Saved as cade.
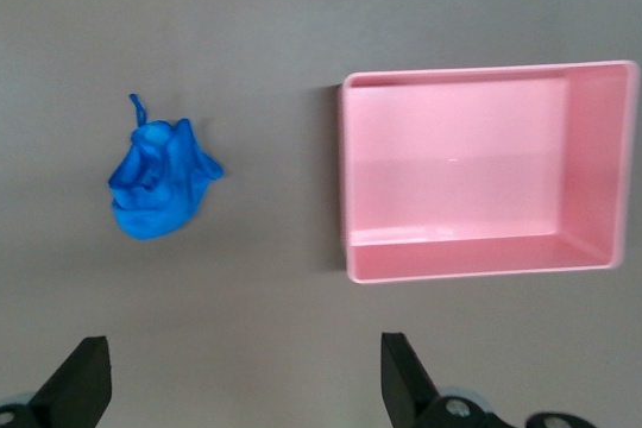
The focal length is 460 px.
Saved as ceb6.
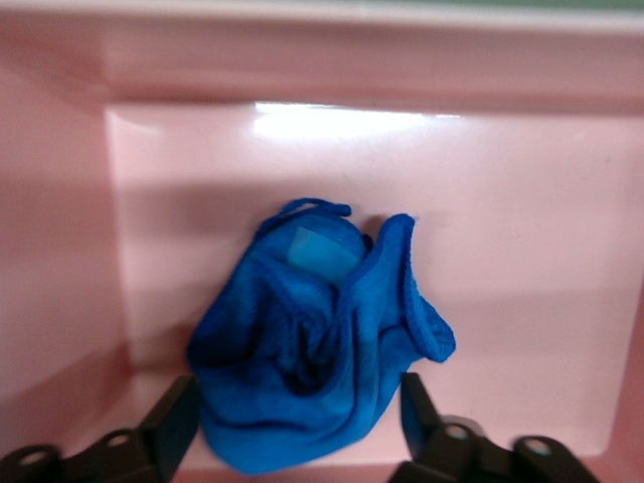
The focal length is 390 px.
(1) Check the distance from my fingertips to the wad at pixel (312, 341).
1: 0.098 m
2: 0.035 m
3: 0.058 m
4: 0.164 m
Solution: 2: 0.035 m
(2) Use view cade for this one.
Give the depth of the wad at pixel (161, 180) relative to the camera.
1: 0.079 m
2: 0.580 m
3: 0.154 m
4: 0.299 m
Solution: 2: 0.580 m
